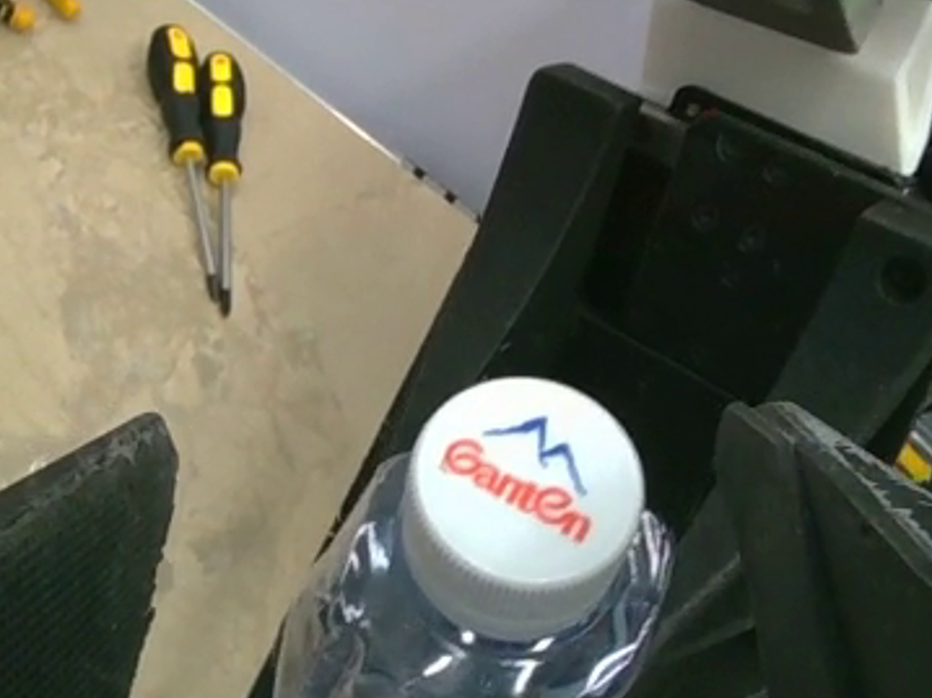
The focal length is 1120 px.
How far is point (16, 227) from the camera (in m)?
0.55
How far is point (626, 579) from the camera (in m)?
0.16
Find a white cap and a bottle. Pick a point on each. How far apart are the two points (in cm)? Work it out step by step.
White cap: at (523, 478), depth ≈ 14.6 cm
Bottle: at (468, 626), depth ≈ 14.9 cm
Gap across the image ≈ 2.2 cm
Depth gap = 14.9 - 14.6 = 0.3 cm
Straight-line distance = sqrt(gap across the image^2 + depth gap^2) = sqrt(2.2^2 + 0.3^2) = 2.2 cm
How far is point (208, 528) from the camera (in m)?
0.51
